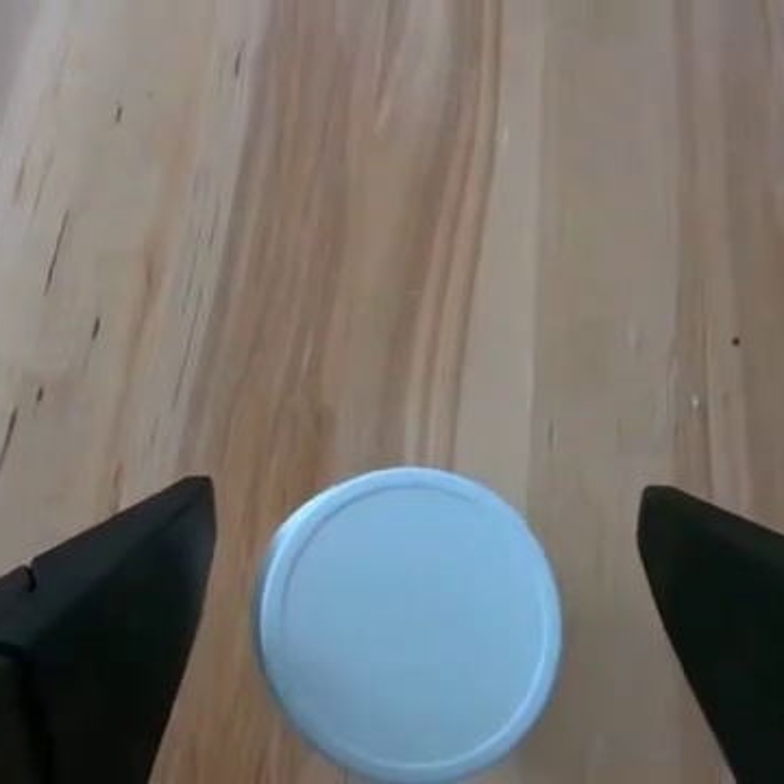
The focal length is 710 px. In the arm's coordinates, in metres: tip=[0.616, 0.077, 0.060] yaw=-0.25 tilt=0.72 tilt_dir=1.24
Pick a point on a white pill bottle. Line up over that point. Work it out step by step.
White pill bottle: at (412, 623)
Going straight down, the gripper lands at: (439, 521)
Gap right in the picture ≈ -0.007 m
Gap up in the picture ≈ -0.017 m
Picture right, in the arm's axes = (cos(yaw), sin(yaw)) = (cos(-0.25), sin(-0.25)) = (0.969, -0.247)
Picture up, in the arm's axes = (-sin(yaw), cos(yaw)) = (0.247, 0.969)
Move = gap right × picture right + gap up × picture up = -0.007 × (0.969, -0.247) + (-0.017) × (0.247, 0.969) = (-0.011, -0.015) m
Goal = tip + move = (0.616, 0.077) + (-0.011, -0.015) = (0.605, 0.062) m
Length of the move = √((-0.011)² + (-0.015)²) = 0.019 m
Lined up already (within 0.02 m)? 0.019 < 0.02, so yes
